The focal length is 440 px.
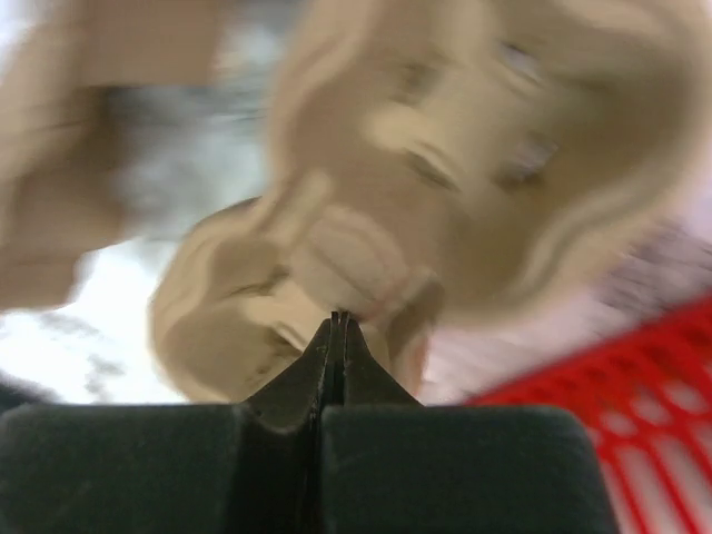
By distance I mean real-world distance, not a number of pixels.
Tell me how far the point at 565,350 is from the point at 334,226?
0.147 m

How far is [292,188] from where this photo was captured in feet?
0.568

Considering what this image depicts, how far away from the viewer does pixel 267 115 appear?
167 millimetres

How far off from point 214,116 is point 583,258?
0.513 feet

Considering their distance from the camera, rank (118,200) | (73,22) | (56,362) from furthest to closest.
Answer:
1. (56,362)
2. (118,200)
3. (73,22)

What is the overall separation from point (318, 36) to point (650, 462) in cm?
20.4

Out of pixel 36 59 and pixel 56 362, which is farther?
pixel 56 362

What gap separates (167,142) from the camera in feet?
0.621

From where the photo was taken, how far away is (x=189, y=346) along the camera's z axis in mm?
193

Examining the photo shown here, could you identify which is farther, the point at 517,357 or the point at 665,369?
the point at 517,357

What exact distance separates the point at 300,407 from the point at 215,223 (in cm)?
12.7

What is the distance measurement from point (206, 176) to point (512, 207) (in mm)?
134

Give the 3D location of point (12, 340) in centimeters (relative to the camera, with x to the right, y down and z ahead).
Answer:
(-21.4, 4.4, 26.7)

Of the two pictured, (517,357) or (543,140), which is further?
(517,357)

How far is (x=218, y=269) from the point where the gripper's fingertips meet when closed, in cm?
6.8

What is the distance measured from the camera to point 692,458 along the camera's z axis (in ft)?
0.530

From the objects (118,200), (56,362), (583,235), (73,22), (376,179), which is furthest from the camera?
(56,362)

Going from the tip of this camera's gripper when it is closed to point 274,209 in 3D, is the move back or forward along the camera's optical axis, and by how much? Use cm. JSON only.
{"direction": "forward", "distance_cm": 2.7}

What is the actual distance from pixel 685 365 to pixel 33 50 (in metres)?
0.263

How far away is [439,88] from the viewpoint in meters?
0.159

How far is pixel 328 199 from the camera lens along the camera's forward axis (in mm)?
173

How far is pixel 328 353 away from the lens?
0.353 feet

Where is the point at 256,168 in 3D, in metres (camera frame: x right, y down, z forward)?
(-0.046, -0.045, 0.195)

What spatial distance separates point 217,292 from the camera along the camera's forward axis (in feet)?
0.625

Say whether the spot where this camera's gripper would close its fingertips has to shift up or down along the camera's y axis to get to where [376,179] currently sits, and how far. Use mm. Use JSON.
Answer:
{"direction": "up", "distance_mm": 55}

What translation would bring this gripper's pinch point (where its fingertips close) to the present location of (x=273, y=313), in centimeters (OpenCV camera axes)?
(-3.2, 0.0, 4.6)

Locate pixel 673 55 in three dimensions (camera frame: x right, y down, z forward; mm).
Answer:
(92, -63, 127)
